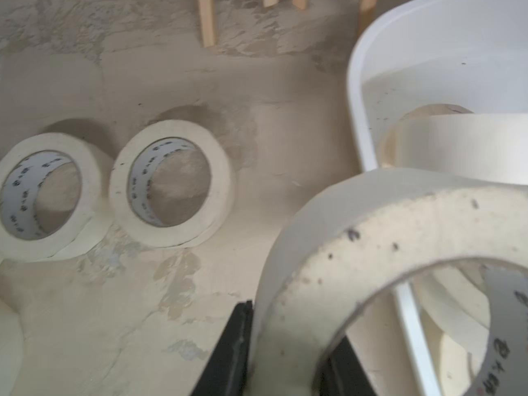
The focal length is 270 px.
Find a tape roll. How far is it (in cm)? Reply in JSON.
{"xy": [174, 135], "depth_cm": 26.8}
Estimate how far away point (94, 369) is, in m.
0.252
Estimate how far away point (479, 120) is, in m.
0.157
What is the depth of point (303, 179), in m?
0.287
